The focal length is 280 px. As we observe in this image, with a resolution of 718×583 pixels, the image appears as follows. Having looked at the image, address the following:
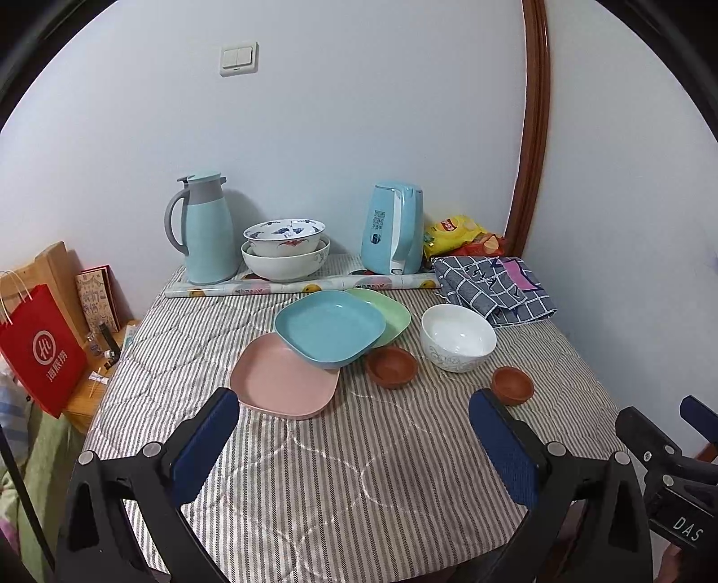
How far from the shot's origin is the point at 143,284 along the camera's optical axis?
25.86 inches

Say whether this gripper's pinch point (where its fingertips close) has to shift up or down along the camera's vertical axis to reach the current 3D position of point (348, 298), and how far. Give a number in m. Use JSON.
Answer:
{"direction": "up", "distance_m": 0.055}

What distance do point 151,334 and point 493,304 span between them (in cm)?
64.2

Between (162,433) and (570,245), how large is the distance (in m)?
0.937

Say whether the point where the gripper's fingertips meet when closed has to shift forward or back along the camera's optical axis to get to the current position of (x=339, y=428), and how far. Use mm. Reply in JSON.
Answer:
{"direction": "forward", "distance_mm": 185}

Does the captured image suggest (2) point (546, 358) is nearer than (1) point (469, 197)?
Yes

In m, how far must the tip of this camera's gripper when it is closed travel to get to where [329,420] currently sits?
0.220

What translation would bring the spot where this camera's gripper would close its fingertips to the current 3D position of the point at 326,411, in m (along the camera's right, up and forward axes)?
(-0.036, -0.092, 0.203)

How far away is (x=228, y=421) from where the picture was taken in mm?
96

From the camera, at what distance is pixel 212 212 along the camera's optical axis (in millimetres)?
494

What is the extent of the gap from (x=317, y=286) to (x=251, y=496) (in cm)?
40.3

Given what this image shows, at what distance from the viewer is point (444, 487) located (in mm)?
255

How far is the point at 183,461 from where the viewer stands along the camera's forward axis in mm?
63

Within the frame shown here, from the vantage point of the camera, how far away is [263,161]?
0.563 metres

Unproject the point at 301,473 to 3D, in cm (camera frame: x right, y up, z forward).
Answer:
(-5.9, -17.9, 26.5)

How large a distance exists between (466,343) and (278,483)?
0.346m

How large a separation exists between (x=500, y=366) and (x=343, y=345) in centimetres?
26.7

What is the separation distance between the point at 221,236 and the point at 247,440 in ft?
1.407

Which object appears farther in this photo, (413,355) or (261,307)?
(261,307)

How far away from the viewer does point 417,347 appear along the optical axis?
1.462 ft

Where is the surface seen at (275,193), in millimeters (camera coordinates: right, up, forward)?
(-192, 290, 614)

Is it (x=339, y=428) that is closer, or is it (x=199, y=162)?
(x=339, y=428)

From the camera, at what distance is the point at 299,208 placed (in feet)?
2.121

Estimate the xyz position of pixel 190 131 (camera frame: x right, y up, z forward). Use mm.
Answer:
(-398, 438, 473)

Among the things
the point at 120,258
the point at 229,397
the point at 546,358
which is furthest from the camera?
the point at 120,258

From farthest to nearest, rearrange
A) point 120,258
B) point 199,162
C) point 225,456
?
point 120,258, point 199,162, point 225,456

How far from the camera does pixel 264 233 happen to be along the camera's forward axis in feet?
2.025
